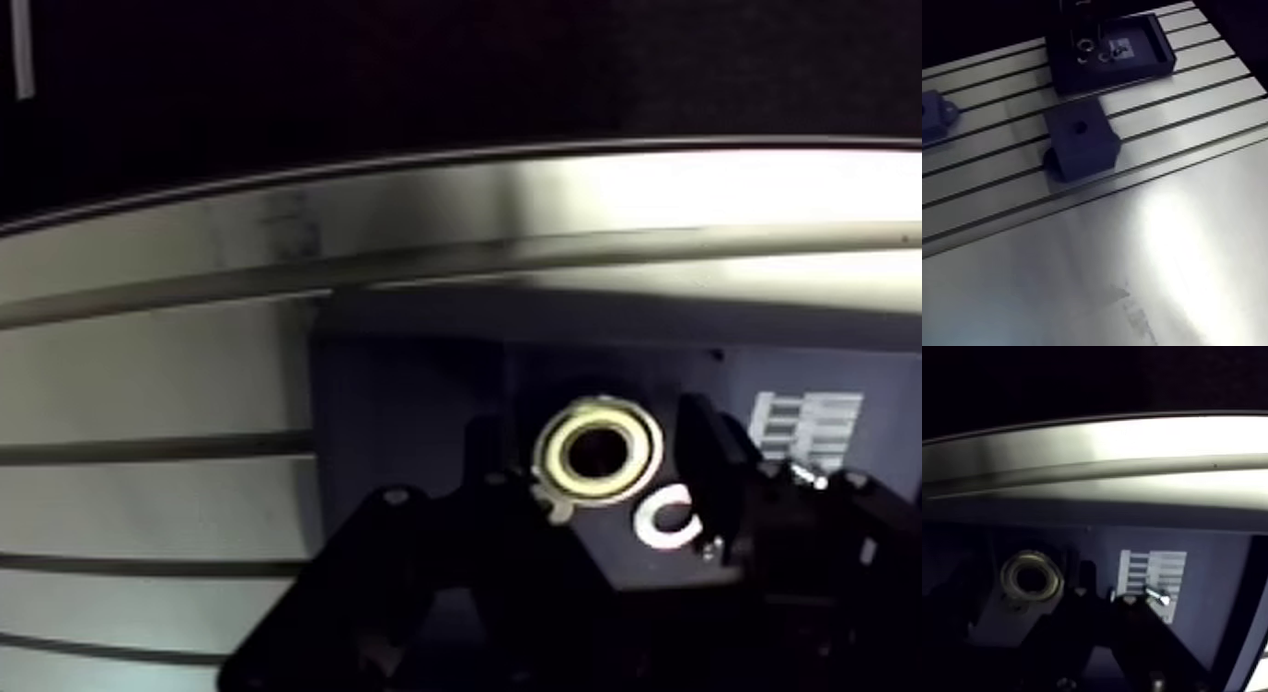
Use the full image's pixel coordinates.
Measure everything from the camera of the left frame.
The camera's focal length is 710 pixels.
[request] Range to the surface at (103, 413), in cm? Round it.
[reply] 20
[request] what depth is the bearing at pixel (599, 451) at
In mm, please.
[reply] 180
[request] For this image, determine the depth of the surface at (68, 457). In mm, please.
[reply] 210
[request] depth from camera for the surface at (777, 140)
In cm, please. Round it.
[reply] 16
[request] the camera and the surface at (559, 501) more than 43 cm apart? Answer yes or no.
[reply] no
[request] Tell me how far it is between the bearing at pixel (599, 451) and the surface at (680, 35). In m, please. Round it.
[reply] 0.11
